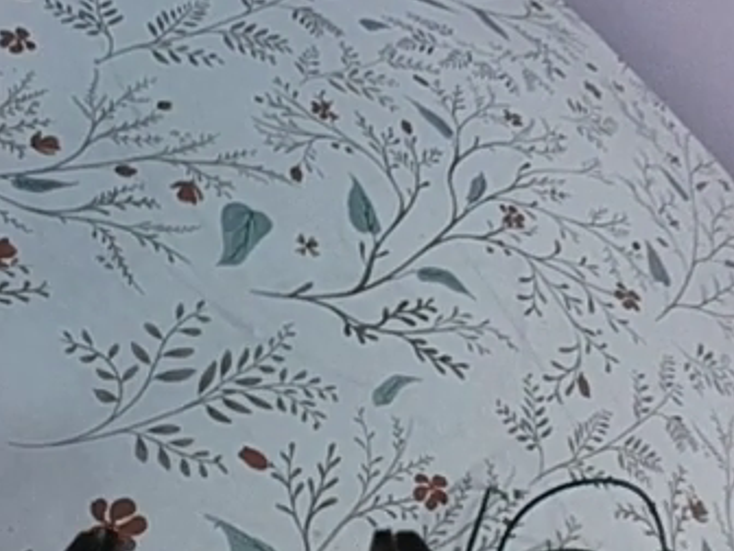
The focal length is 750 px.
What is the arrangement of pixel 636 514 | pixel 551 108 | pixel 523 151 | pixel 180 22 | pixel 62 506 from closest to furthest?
pixel 62 506 → pixel 636 514 → pixel 180 22 → pixel 523 151 → pixel 551 108

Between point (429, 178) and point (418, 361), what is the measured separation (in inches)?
4.18

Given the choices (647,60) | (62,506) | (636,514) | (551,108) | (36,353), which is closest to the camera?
(62,506)

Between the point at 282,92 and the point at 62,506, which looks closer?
the point at 62,506

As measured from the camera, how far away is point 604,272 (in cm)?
37.3

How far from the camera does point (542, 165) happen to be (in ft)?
1.345

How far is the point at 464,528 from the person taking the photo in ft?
0.787

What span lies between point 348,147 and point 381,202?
3.2cm

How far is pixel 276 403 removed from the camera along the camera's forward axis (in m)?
0.233

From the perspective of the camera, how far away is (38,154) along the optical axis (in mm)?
243

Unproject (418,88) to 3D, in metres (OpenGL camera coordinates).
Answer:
(0.029, 0.100, -0.394)

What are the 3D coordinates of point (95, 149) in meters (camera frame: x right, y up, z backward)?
(-0.099, 0.045, -0.257)

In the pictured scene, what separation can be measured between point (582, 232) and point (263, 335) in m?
0.208

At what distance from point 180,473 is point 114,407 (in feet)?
0.088

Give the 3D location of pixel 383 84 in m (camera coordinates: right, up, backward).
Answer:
(0.010, 0.099, -0.379)

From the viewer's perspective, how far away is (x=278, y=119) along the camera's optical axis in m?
0.321

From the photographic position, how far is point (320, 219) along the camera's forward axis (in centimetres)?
29.4

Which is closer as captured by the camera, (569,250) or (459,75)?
(569,250)

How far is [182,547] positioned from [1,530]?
0.160 ft

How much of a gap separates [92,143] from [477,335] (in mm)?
167

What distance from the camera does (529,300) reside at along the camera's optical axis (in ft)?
1.077

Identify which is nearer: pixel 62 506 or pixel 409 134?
pixel 62 506

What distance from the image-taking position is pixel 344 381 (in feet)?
0.826
